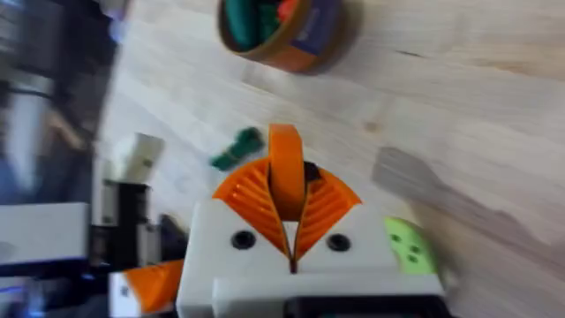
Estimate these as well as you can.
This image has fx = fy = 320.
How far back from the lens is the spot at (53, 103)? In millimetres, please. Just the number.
1760
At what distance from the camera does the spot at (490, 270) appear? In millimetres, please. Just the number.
263
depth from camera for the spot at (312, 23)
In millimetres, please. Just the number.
337
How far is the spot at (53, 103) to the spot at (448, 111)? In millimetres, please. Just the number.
2051
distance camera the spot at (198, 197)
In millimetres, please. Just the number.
557
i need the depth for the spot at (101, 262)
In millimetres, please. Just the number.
333
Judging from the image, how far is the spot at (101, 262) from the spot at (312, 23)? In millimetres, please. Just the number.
332
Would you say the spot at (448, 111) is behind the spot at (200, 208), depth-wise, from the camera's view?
yes
